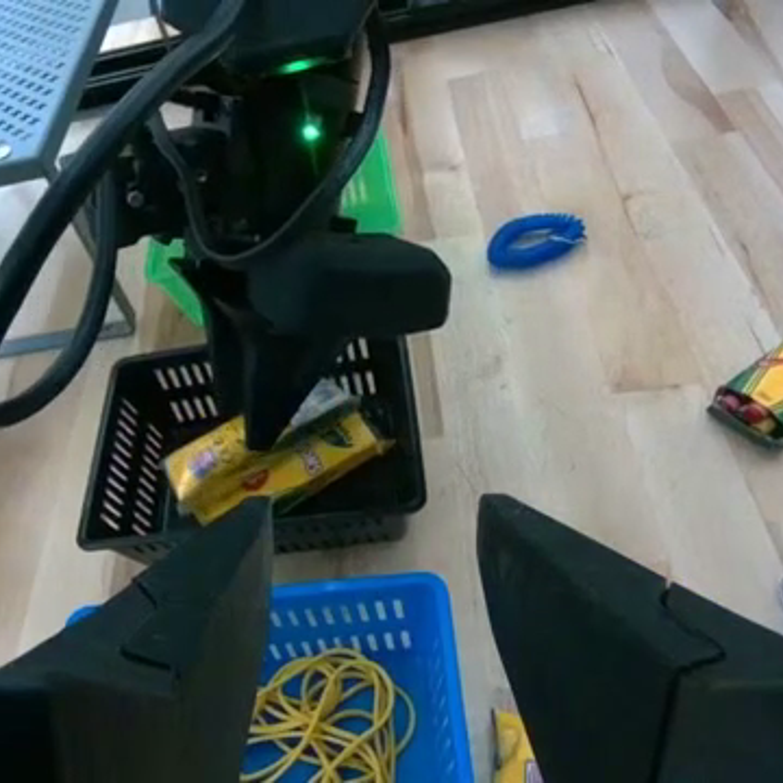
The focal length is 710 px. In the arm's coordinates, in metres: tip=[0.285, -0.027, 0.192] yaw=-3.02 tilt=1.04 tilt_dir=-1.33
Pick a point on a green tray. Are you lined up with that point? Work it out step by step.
Green tray: at (368, 194)
Spot straight below the gripper: (446, 750)
Offset right in the picture ≈ -0.013 m
Offset up in the picture ≈ 0.345 m
Picture right, in the arm's axes = (cos(yaw), sin(yaw)) = (cos(-3.02), sin(-3.02)) = (-0.993, -0.121)
Picture up, in the arm's axes = (-sin(yaw), cos(yaw)) = (0.121, -0.993)
Move = offset right × picture right + offset up × picture up = -0.013 × (-0.993, -0.121) + 0.345 × (0.121, -0.993) = (0.055, -0.341) m
New position = tip + move = (0.285, -0.027) + (0.055, -0.341) = (0.340, -0.368) m
Distance to move = √(0.055² + (-0.341)²) = 0.345 m
Lined up (within 0.02 m)? 0.345 ≥ 0.02, so no
